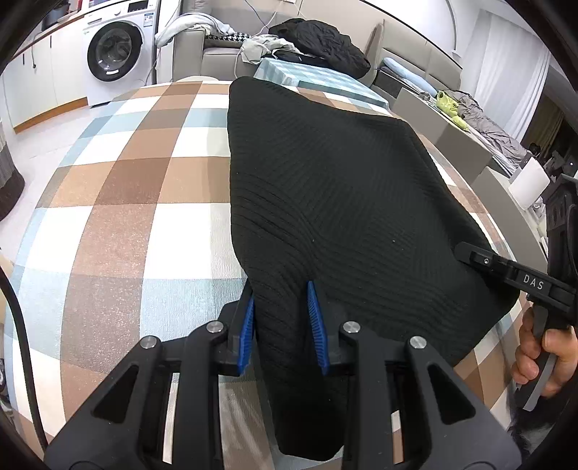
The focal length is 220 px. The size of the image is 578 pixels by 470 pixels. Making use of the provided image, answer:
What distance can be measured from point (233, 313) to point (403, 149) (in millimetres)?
288

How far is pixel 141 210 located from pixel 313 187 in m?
0.146

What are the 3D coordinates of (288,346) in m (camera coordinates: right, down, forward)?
(0.003, 0.060, 0.101)

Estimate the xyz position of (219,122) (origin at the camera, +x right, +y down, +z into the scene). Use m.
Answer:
(-0.088, -0.144, 0.273)

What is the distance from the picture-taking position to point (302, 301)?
0.119 metres

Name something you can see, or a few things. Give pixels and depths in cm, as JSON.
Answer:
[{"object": "black ribbed knit garment", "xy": [325, 188], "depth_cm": 17.7}, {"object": "grey sofa", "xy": [199, 49], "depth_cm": 108.1}]

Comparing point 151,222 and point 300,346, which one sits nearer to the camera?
point 300,346

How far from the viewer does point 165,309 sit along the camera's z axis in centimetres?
12.1

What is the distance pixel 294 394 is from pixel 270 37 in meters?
1.769

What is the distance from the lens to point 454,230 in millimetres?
192

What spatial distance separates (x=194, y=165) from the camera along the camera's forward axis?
20.8 centimetres

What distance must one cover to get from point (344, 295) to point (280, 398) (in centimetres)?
7.3

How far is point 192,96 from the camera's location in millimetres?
323

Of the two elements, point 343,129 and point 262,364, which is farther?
point 343,129

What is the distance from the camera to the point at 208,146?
0.233 m

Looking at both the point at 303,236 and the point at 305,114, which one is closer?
the point at 303,236

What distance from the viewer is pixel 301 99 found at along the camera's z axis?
0.282 metres

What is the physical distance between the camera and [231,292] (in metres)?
0.140
